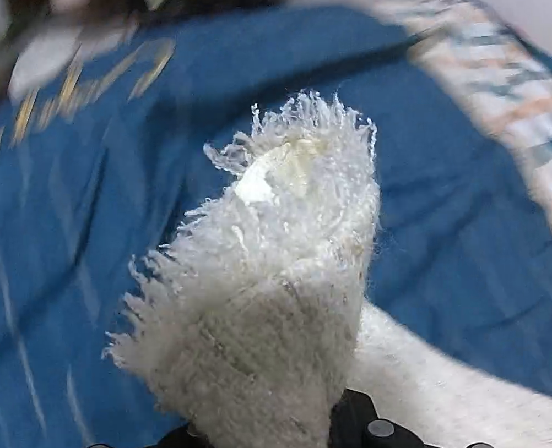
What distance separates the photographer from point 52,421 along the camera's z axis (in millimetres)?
184

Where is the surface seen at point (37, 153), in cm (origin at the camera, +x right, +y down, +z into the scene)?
(-26.1, -8.9, 30.0)

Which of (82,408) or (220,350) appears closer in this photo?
(220,350)

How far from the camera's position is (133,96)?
0.352 m

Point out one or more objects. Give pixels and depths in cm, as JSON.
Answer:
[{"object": "blue striped bedspread", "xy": [10, 260], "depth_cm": 23.7}]

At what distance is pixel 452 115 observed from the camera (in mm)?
456

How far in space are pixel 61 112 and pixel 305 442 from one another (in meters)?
0.430

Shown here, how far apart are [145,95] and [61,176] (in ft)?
0.436

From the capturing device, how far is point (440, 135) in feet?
1.376

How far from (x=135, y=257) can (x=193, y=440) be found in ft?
0.684

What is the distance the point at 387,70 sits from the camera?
475mm

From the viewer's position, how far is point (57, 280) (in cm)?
24.0

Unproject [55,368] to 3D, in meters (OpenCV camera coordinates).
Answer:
(-0.177, 0.106, 0.207)

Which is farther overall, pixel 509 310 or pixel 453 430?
pixel 509 310

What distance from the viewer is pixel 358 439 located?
0.071 metres

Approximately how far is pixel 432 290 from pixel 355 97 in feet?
0.880

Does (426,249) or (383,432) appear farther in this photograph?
(426,249)

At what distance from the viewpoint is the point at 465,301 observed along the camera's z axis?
287mm
